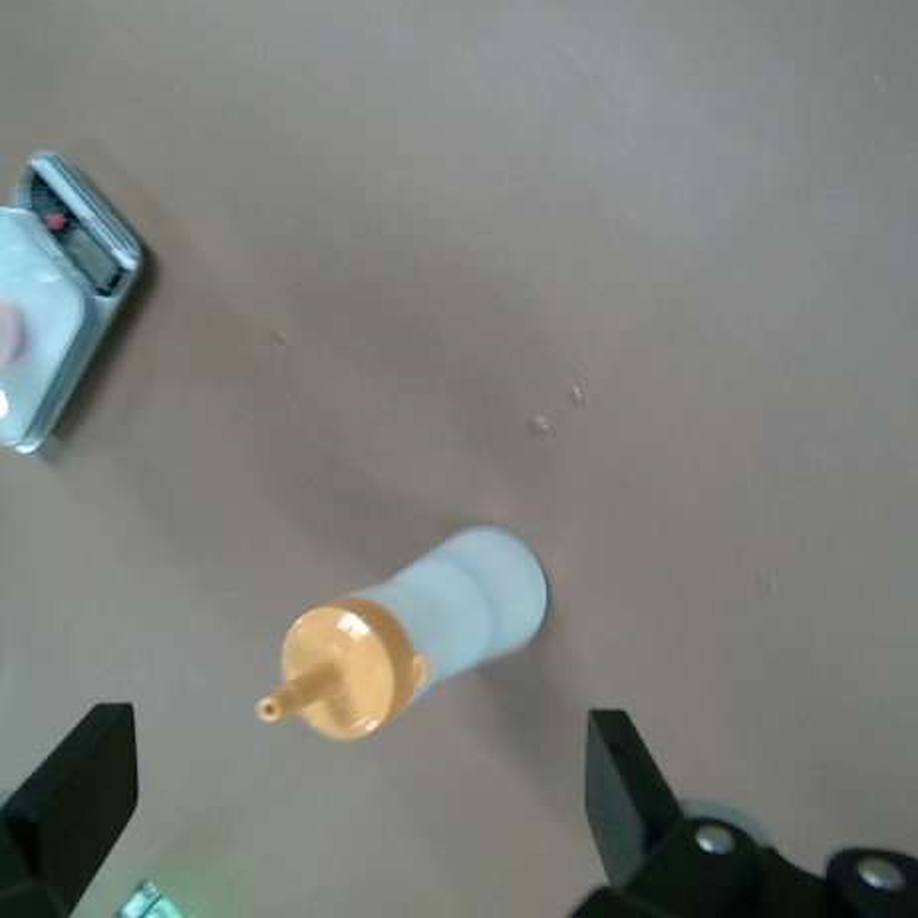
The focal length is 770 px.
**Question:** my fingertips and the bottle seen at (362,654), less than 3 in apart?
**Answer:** no

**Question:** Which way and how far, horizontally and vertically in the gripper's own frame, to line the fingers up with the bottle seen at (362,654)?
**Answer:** left: 0.4 in, down: 1.4 in

